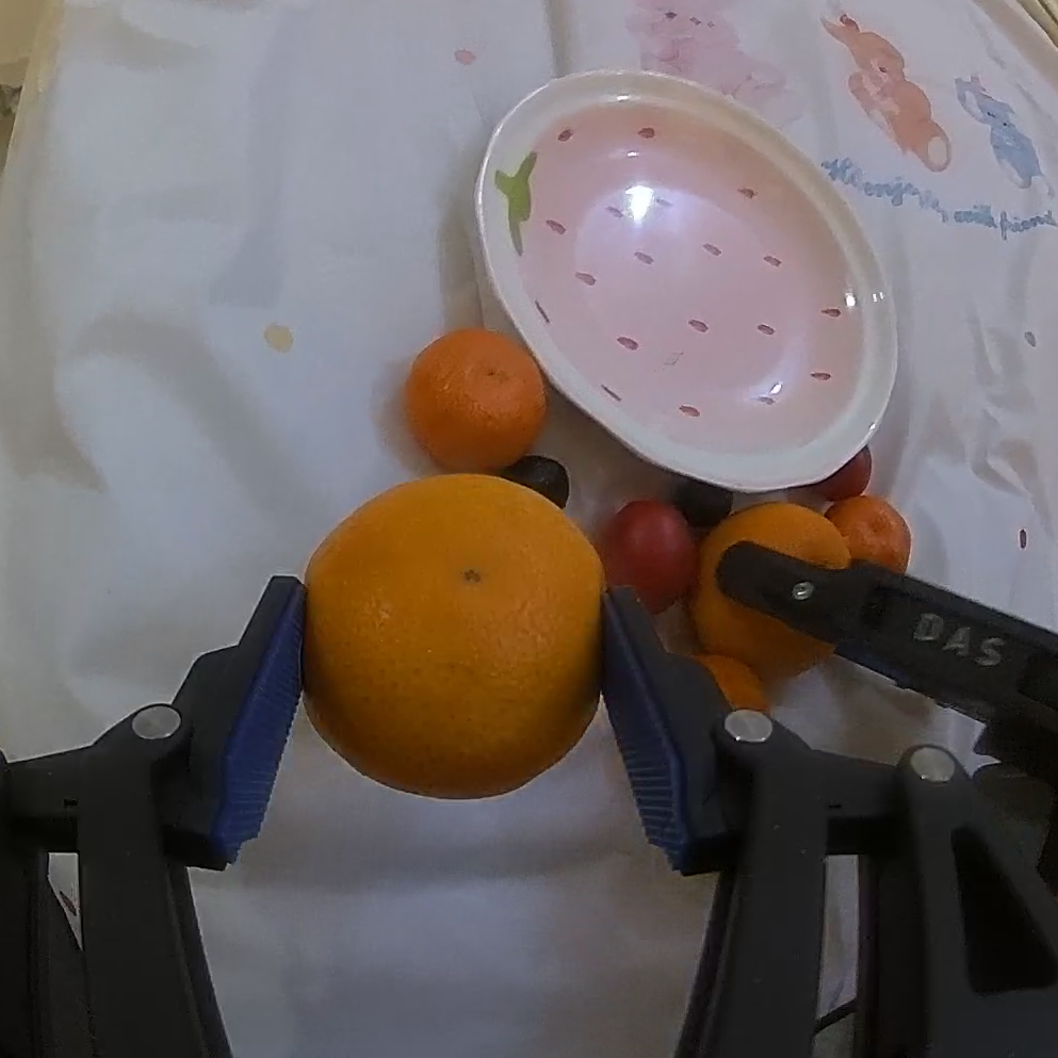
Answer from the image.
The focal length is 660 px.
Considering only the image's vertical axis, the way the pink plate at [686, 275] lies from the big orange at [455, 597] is up.
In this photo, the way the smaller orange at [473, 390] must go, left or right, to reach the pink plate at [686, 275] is right.
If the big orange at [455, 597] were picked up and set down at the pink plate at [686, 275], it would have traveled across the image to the right.
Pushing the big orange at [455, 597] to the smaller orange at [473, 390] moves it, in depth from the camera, farther
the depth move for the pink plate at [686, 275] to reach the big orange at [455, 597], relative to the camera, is closer
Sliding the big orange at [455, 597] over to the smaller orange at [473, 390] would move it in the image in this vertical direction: up.
